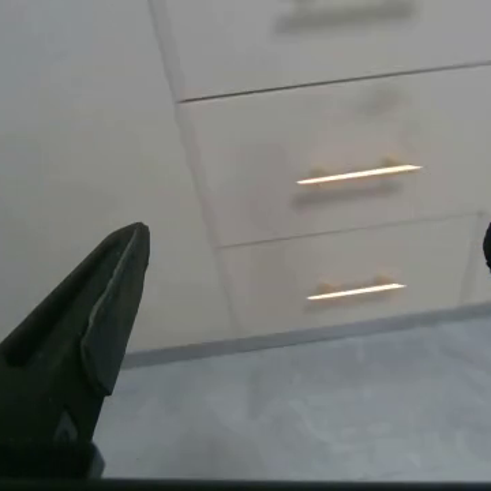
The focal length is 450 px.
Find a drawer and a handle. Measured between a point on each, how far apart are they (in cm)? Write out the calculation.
Drawer: pixel (412, 254), depth ~ 70.4 cm
Handle: pixel (393, 168), depth ~ 58.5 cm
Gap in the image plane ~ 13.0 cm
Depth gap = 70.4 - 58.5 = 11.9 cm
Straight-line distance = sqrt(gap in the image plane**2 + depth gap**2) = sqrt(13.0**2 + 11.9**2) = 17.6 cm
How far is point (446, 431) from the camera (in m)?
0.690
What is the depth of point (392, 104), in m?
0.527
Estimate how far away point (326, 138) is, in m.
0.547
